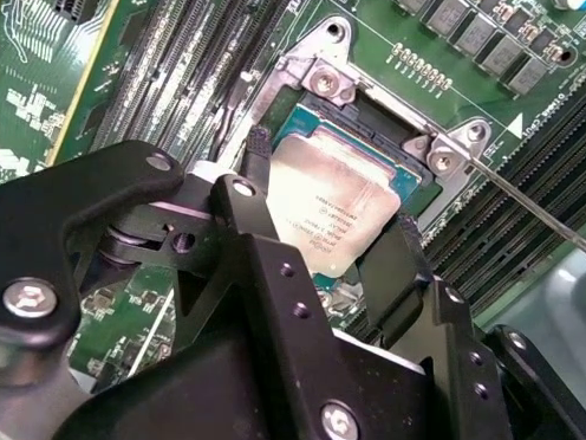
depth from camera for the thin lever at column 549, row 219
Report lengths in cm. 11.7
How far from the camera would you say the cpu at column 332, row 212 is, in cm? 14.8
What distance is the point at column 246, row 265 from the camera at, in cm? 8.4
Is the point at column 512, row 156 more remote from the camera than the point at column 470, row 6? (Y/N) Y
What depth does the camera see the point at column 500, row 7 at, in cm? 13.4
What is the depth value of the point at column 580, row 169, in cm? 15.6
